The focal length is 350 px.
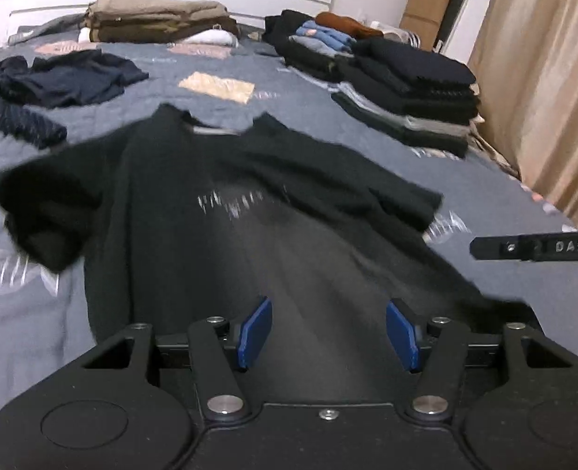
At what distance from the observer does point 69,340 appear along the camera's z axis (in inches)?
9.08

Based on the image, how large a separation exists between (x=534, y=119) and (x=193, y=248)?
1585 millimetres

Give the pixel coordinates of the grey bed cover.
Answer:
[2, 323]

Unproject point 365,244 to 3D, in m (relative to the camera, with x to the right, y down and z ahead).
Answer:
(0.082, 0.011, 0.371)

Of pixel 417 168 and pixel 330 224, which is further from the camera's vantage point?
pixel 417 168

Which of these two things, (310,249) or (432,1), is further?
(432,1)

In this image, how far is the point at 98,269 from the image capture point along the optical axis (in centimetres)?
26.6

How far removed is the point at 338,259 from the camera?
0.347 meters

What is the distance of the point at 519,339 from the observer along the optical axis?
0.076 metres

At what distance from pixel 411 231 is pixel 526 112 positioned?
1406 mm

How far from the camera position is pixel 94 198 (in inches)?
11.93

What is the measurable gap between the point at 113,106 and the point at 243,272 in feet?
1.732

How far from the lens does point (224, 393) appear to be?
2.65 inches

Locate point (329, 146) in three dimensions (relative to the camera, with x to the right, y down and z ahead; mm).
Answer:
(67, -147, 568)

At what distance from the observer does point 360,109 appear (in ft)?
2.821

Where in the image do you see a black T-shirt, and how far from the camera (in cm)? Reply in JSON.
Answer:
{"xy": [179, 201], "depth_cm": 35.4}

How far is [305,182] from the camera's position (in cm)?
44.5

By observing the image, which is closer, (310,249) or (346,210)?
(310,249)

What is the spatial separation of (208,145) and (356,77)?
554 millimetres
